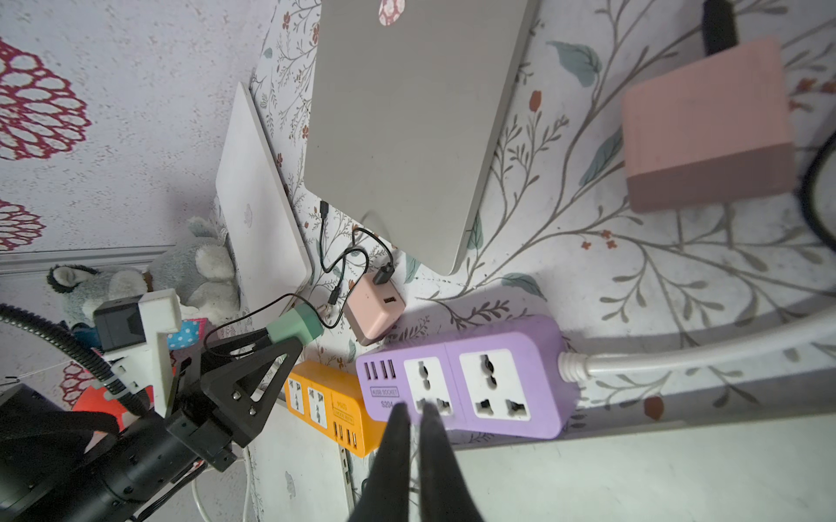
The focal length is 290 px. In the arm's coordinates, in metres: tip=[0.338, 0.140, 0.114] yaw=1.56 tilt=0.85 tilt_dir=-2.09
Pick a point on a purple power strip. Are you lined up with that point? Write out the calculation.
Purple power strip: pixel (486, 374)
Spot straight below the gripper: (517, 355)
Gap right in the image ≈ -0.018 m
Gap up in the image ≈ -0.015 m
Image right, in the arm's axes = (cos(yaw), sin(yaw)) = (cos(1.56), sin(1.56)) = (0.011, 1.000)
Image up, in the arm's axes = (-sin(yaw), cos(yaw)) = (-1.000, 0.011)
Move = gap right × image right + gap up × image up = -0.018 × (0.011, 1.000) + (-0.015) × (-1.000, 0.011) = (0.015, -0.018) m
Goal = tip + move = (0.338, 0.140) + (0.015, -0.018) = (0.353, 0.122) m
Length of the move = √(0.015² + (-0.018)²) = 0.023 m
Lined up (within 0.02 m)? 0.023 ≥ 0.02, so no
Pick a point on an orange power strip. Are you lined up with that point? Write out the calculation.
Orange power strip: pixel (323, 394)
Spot straight below the gripper: (517, 355)
Gap right in the image ≈ -0.194 m
Gap up in the image ≈ -0.095 m
Image right, in the arm's axes = (cos(yaw), sin(yaw)) = (cos(1.56), sin(1.56)) = (0.011, 1.000)
Image up, in the arm's axes = (-sin(yaw), cos(yaw)) = (-1.000, 0.011)
Move = gap right × image right + gap up × image up = -0.194 × (0.011, 1.000) + (-0.095) × (-1.000, 0.011) = (0.093, -0.195) m
Goal = tip + move = (0.338, 0.140) + (0.093, -0.195) = (0.431, -0.055) m
Length of the move = √(0.093² + (-0.195)²) = 0.216 m
Lined up (within 0.02 m)? 0.216 ≥ 0.02, so no
